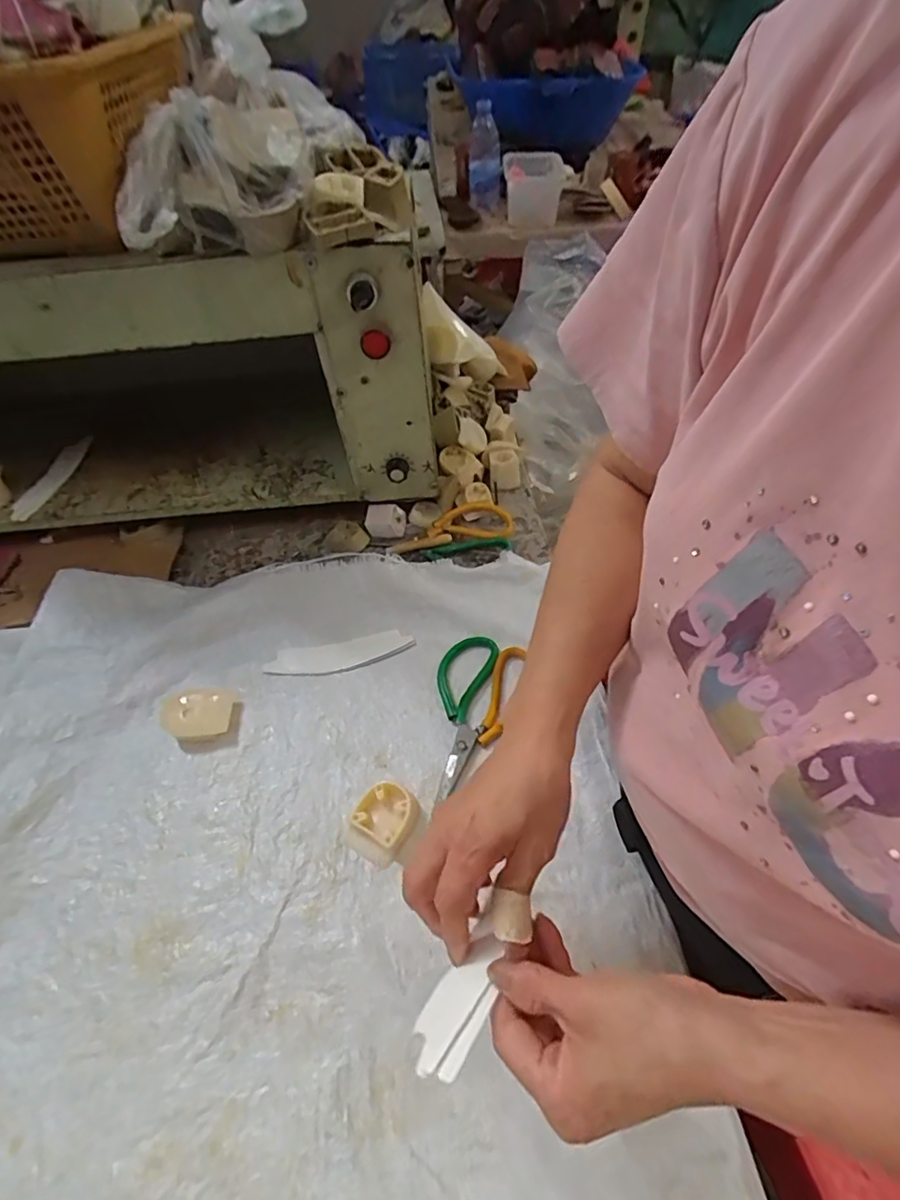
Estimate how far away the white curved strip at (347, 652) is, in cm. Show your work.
Endpoints: (263, 670), (414, 643)
True span ~ 16.4 cm
Span in pixels = sqrt((414 - 263)**2 + (670 - 643)**2) = 153 px
Focal length ~ 570 px
Distance from the camera = focal length * true span / span in pixels = 570 * 16.4 / 153 = 61.1 cm
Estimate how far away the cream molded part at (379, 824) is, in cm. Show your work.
Endpoints: (406, 788), (361, 855)
True span ~ 6.9 cm
Span in pixels = sqrt((406 - 361)**2 + (855 - 788)**2) = 81 px
Distance from the camera = focal length * true span / span in pixels = 570 * 6.9 / 81 = 48.6 cm
